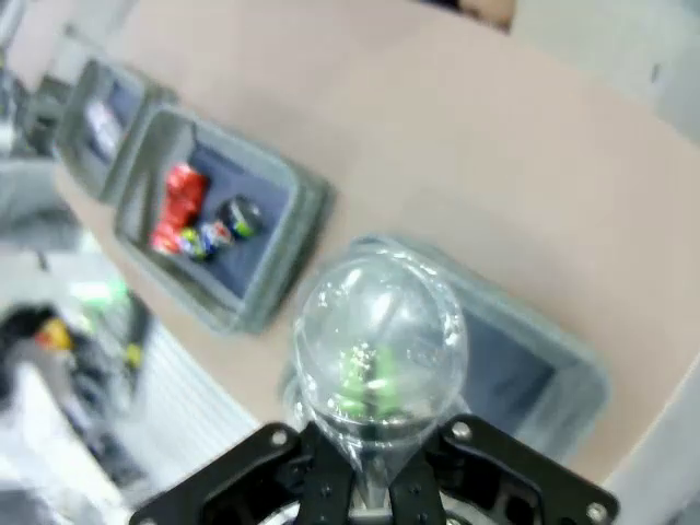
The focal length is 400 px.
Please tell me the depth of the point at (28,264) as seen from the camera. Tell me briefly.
The camera is 0.66 m from the point at (28,264).
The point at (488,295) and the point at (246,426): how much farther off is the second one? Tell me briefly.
Depth difference is 0.37 m.
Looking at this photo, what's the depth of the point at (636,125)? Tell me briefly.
0.34 m.
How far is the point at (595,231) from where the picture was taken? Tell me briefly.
Approximately 0.36 m.
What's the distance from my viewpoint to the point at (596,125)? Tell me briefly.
Somewhere near 0.36 m.
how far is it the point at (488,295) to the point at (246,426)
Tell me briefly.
Best guess: 0.56 m.
